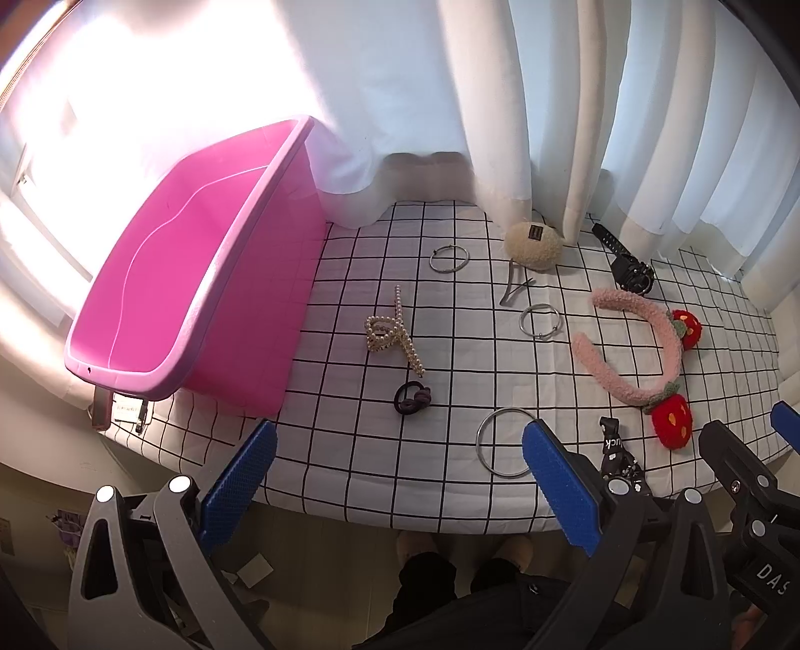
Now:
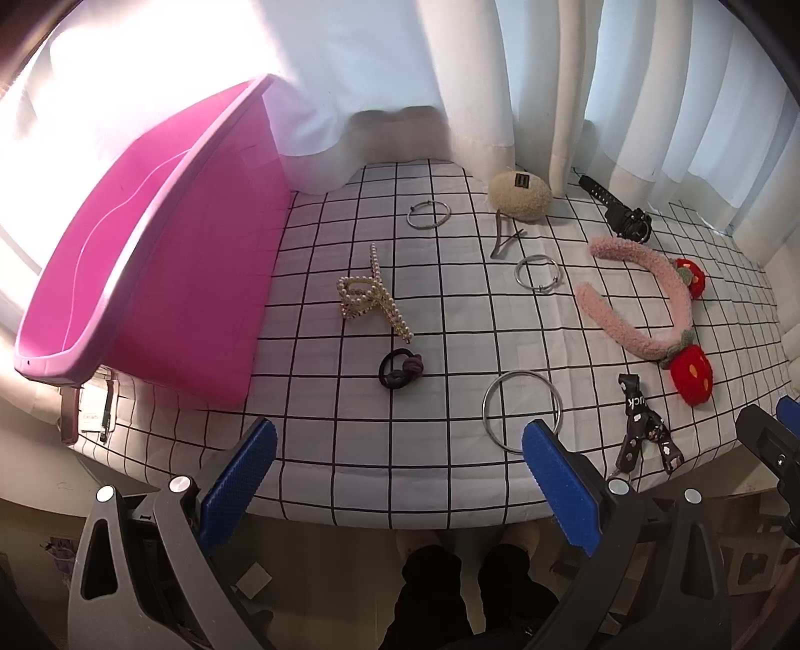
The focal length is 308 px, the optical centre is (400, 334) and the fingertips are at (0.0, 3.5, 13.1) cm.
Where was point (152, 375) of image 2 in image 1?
[199, 388]
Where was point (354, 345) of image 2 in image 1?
[375, 373]
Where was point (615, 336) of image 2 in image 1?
[603, 383]
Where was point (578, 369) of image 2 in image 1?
[564, 410]
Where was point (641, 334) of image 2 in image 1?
[626, 383]
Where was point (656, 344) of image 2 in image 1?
[639, 393]
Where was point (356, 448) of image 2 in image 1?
[369, 460]
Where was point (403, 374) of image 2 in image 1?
[414, 403]
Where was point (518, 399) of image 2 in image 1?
[508, 432]
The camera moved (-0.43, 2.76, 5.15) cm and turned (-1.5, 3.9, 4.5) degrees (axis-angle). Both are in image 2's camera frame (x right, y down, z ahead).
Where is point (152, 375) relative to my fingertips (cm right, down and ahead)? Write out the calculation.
Same point in image 1: (199, 388)
Lens distortion: too large to triangulate
Estimated depth ~ 14.5 cm
Right of the camera ~ -15.6 cm
Down from the camera ~ 2.6 cm
From the fingertips = (right, down, depth) - fingertips = (-15.6, 2.6, 14.5) - (0.0, 3.5, 13.1) = (-15.6, -0.9, 1.4) cm
Between the fingers? no
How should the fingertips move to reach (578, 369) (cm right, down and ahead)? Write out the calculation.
Same point in image 1: (564, 410)
Lens distortion: large, but it has little effect on this depth
Without the rotation = (564, 410) rotated by (1.5, -3.9, -4.5) degrees = (542, 387)
Shift in x = 542 - 578 = -36 px
Pixels from centre = 542 - 400 = 142 px
Depth = (focal length * move right - pixels from centre * move ahead) / shift = (308 * (-0.43) - 142 * 5.15) / (-36) = (-132.44 - 731.3) / (-36) = -863.74 / (-36) = 24.0 cm
Right of the camera ~ 15.8 cm
Down from the camera ~ 3.2 cm
From the fingertips = (right, down, depth) - fingertips = (15.8, 3.2, 24.0) - (0.0, 3.5, 13.1) = (15.8, -0.3, 10.9) cm
Between the fingers? no
